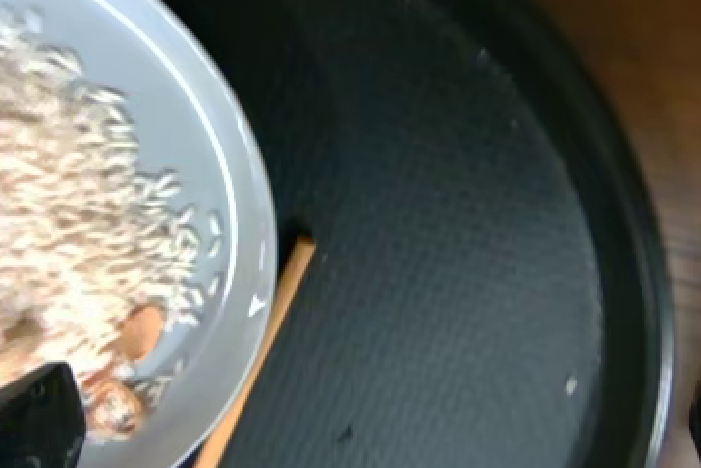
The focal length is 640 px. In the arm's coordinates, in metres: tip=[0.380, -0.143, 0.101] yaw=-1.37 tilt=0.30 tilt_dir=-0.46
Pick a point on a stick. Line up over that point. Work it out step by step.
Stick: pixel (305, 246)
Going straight down, the gripper lands at: (324, 198)
Error right in the picture ≈ -0.006 m
Error up in the picture ≈ -0.015 m
Picture right, in the arm's axes = (cos(yaw), sin(yaw)) = (cos(-1.37), sin(-1.37)) = (0.199, -0.980)
Picture up, in the arm's axes = (-sin(yaw), cos(yaw)) = (0.980, 0.199)
Move = error right × picture right + error up × picture up = -0.006 × (0.199, -0.980) + (-0.015) × (0.980, 0.199) = (-0.016, 0.003) m
Target = tip + move = (0.380, -0.143) + (-0.016, 0.003) = (0.364, -0.140) m
Distance to move = √((-0.016)² + 0.003²) = 0.016 m
Already lined up (within 0.02 m)? 0.016 < 0.02, so yes
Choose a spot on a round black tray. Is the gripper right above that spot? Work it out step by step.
Round black tray: pixel (462, 392)
Going straight down, the gripper lands at: (324, 198)
Error right in the picture ≈ 0.049 m
Error up in the picture ≈ -0.073 m
Picture right, in the arm's axes = (cos(yaw), sin(yaw)) = (cos(-1.37), sin(-1.37)) = (0.199, -0.980)
Picture up, in the arm's axes = (-sin(yaw), cos(yaw)) = (0.980, 0.199)
Move = error right × picture right + error up × picture up = 0.049 × (0.199, -0.980) + (-0.073) × (0.980, 0.199) = (-0.062, -0.063) m
Target = tip + move = (0.380, -0.143) + (-0.062, -0.063) = (0.318, -0.206) m
Distance to move = √((-0.062)² + (-0.063)²) = 0.088 m
Lined up (within 0.02 m)? 0.088 ≥ 0.02, so no
